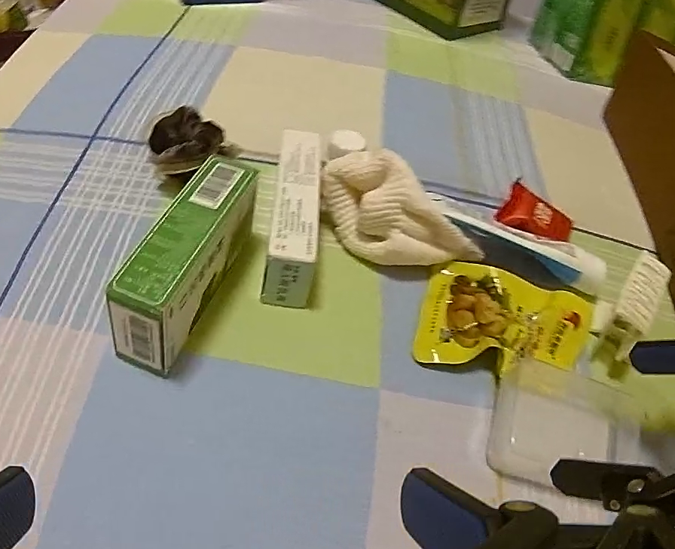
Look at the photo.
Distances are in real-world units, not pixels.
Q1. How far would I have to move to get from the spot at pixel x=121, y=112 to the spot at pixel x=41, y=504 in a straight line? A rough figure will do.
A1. ~316 mm

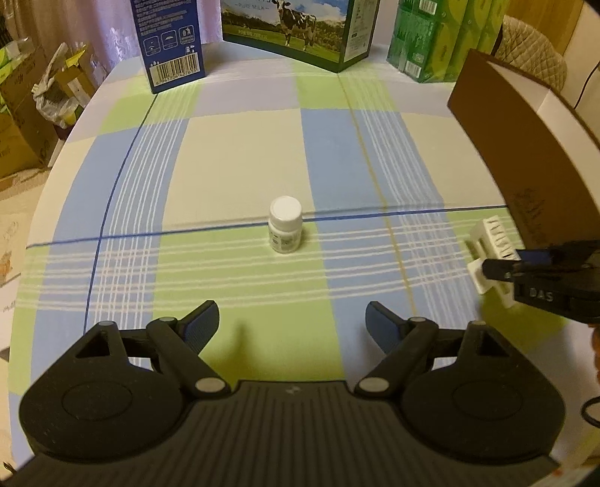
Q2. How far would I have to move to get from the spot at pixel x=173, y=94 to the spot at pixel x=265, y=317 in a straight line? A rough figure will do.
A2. ~354 mm

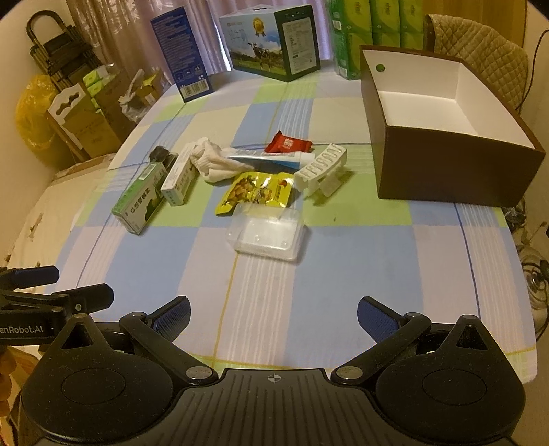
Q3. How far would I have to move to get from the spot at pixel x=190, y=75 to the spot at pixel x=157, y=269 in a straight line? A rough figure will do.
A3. ~543 mm

